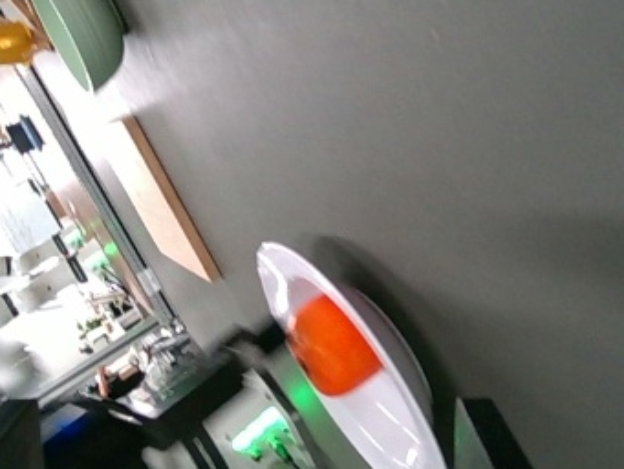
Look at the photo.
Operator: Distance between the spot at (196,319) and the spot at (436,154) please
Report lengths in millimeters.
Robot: 1163
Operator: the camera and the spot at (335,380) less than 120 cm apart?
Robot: yes
